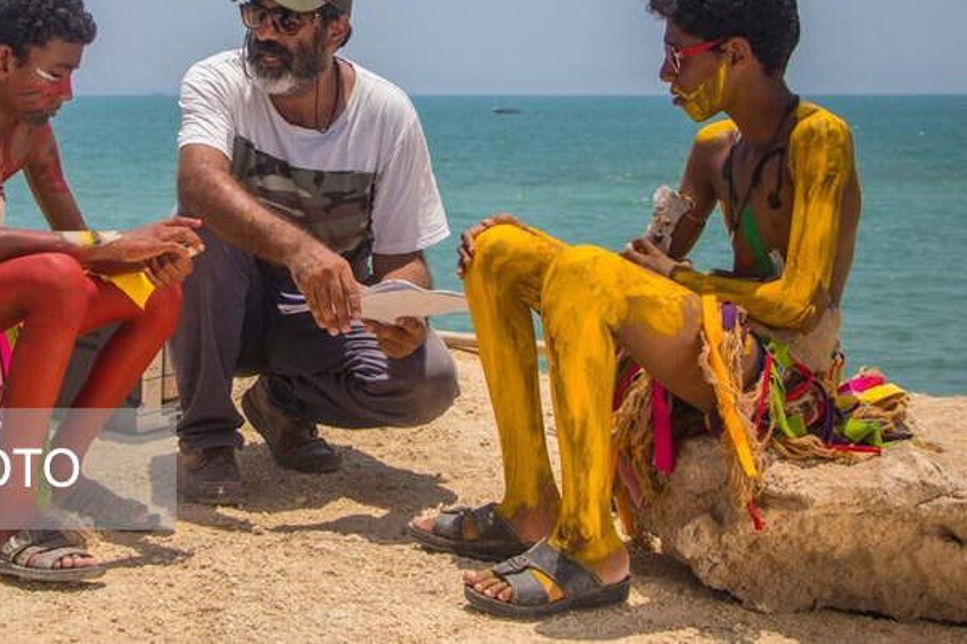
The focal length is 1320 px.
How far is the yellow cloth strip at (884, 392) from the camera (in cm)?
364.5
